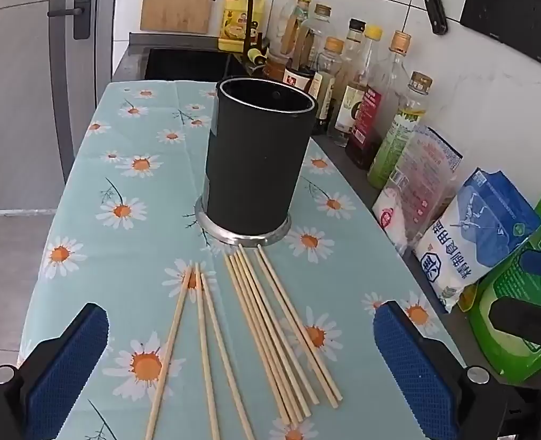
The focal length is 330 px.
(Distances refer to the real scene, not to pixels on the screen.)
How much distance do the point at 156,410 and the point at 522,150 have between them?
49.1 cm

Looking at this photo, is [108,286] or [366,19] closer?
[108,286]

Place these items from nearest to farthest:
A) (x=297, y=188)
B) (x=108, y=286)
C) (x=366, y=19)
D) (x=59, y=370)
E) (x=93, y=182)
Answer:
(x=59, y=370)
(x=108, y=286)
(x=93, y=182)
(x=297, y=188)
(x=366, y=19)

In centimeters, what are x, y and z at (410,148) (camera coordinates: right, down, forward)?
(19.7, -9.8, 42.5)

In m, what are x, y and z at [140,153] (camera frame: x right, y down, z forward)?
(-0.202, -0.104, 0.480)

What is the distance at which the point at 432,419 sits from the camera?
7.0cm

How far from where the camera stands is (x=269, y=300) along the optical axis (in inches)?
12.94

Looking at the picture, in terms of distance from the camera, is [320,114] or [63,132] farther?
[63,132]

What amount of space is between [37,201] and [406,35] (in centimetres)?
171.8

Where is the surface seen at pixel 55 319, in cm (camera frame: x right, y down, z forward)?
(-19.7, 9.4, 24.8)

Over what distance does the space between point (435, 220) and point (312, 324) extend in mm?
221

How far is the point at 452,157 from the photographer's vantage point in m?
0.344

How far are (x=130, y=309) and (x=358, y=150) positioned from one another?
18.64 inches

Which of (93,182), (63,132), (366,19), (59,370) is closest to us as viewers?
(59,370)

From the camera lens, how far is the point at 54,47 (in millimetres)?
955

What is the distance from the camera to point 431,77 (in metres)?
0.465

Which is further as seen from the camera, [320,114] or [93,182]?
[320,114]

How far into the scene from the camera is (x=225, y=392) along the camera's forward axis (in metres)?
0.244

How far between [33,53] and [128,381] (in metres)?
1.344

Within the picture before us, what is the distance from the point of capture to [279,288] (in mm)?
340

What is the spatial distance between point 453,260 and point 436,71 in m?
0.308

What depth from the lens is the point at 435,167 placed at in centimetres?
36.9

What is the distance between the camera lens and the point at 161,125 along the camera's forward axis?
0.563 m
